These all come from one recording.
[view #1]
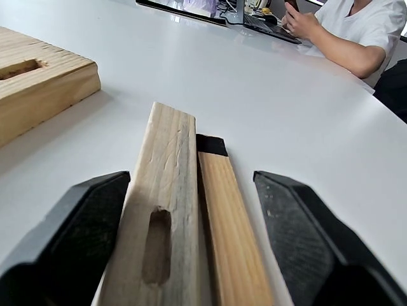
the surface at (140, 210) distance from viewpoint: 88 millimetres
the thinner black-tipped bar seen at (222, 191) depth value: 116 millimetres
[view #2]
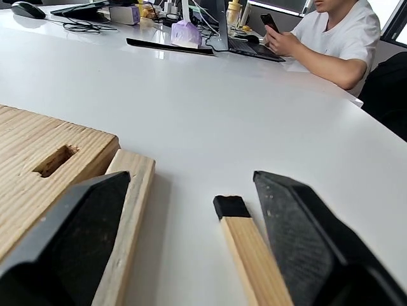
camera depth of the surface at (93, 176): 144 millimetres
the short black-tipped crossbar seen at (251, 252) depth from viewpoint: 125 millimetres
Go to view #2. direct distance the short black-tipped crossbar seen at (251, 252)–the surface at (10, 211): 143 millimetres
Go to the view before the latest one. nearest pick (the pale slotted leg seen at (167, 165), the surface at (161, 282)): the surface at (161, 282)
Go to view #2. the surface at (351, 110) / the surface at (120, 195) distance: 493 millimetres
